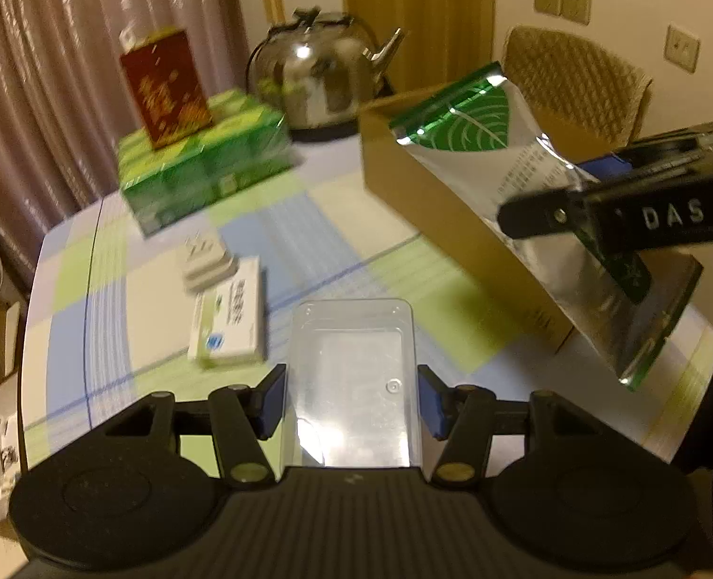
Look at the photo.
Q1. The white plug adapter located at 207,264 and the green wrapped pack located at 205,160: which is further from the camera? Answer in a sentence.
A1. From the camera's viewpoint, the farther of the white plug adapter located at 207,264 and the green wrapped pack located at 205,160 is the green wrapped pack.

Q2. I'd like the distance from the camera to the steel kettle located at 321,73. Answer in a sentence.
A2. The steel kettle located at 321,73 is at a depth of 52.5 centimeters.

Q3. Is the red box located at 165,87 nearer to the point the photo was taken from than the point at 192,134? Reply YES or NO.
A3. YES.

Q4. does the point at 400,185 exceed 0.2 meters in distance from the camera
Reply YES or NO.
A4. YES.

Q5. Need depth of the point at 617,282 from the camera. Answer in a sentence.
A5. Relative to the camera, the point at 617,282 sits at a depth of 12.3 centimeters.

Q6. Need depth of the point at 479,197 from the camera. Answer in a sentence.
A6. The camera sees the point at 479,197 at a depth of 16.1 centimeters.

